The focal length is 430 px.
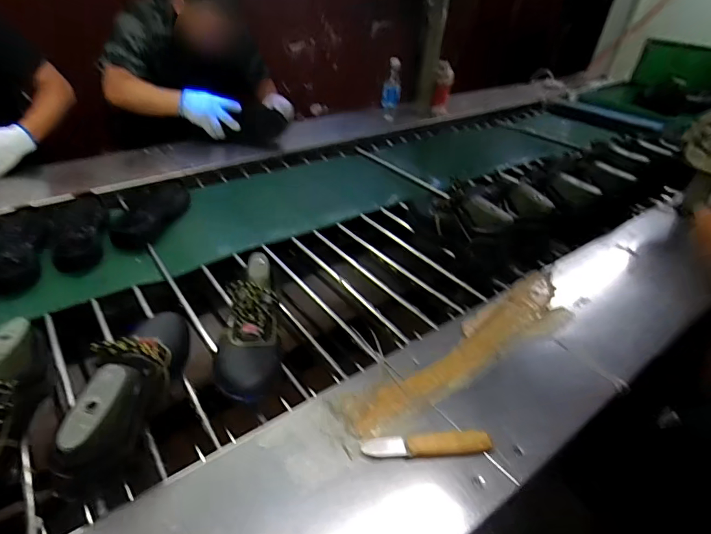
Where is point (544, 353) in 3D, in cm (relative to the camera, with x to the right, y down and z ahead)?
(29.3, 13.4, 70.1)

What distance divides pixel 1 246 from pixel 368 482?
82.2cm

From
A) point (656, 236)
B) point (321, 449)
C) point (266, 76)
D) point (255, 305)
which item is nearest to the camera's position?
point (321, 449)

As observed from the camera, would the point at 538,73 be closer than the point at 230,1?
No

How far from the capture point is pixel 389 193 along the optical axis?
1170 millimetres

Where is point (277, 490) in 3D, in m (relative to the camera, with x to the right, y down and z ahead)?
(-0.089, 0.252, 0.482)

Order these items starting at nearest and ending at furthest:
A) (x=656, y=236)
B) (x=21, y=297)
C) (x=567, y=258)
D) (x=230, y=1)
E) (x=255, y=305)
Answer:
(x=255, y=305) → (x=21, y=297) → (x=567, y=258) → (x=656, y=236) → (x=230, y=1)

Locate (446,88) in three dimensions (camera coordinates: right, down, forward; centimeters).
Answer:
(34.2, -67.9, 168.1)

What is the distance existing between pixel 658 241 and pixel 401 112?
155.6 cm

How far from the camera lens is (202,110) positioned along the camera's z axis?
1.280 m

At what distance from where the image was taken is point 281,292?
47.96 inches

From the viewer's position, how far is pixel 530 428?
22.86 inches

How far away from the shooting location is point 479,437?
557 mm

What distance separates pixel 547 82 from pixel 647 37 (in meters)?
0.508

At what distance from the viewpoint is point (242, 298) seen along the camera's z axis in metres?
0.650

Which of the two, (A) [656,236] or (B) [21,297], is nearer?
(B) [21,297]

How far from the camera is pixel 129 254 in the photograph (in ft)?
2.878

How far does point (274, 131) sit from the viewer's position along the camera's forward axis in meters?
1.504

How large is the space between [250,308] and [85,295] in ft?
1.205

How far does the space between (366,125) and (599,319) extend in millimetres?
1066

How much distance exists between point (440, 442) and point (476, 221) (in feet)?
1.627

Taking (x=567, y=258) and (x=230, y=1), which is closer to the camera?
(x=567, y=258)

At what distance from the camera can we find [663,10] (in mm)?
2130
